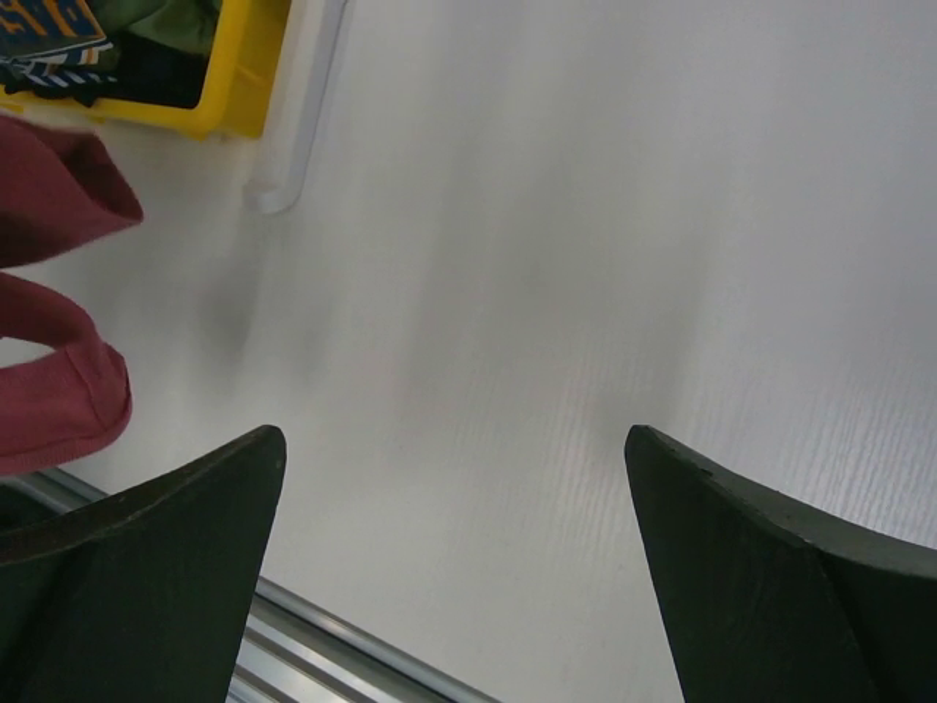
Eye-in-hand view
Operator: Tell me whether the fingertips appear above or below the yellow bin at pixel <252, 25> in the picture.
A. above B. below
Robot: B. below
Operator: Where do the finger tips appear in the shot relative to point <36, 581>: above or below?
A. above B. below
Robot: A. above
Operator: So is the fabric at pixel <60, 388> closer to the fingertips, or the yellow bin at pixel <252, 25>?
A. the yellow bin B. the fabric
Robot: B. the fabric
